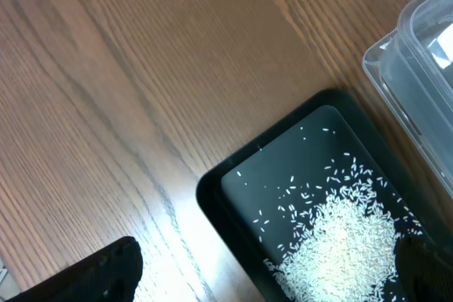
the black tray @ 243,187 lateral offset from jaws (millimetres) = 25 left
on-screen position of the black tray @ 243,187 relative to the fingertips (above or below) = above
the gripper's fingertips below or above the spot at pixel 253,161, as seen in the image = below
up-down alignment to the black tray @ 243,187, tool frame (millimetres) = 109 down
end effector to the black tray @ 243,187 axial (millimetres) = 202
